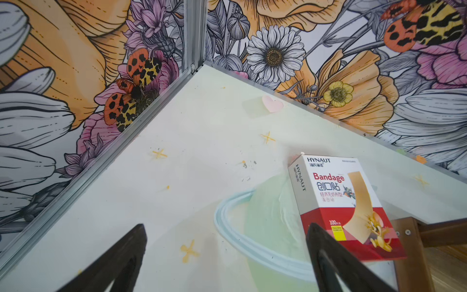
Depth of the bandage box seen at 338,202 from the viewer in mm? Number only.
224
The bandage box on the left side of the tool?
No.
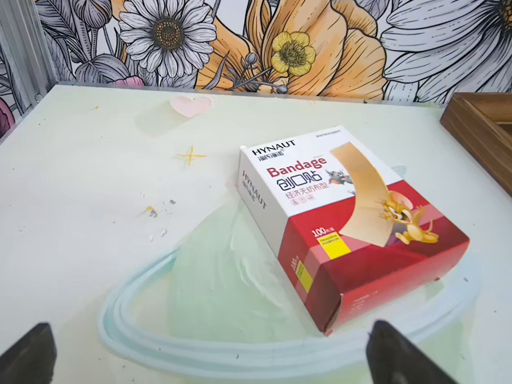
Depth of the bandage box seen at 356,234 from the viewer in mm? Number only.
203
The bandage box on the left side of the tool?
No.
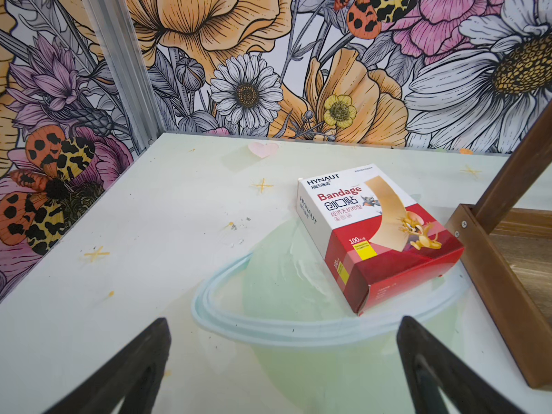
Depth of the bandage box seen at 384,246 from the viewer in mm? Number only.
200
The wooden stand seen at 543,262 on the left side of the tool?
No.
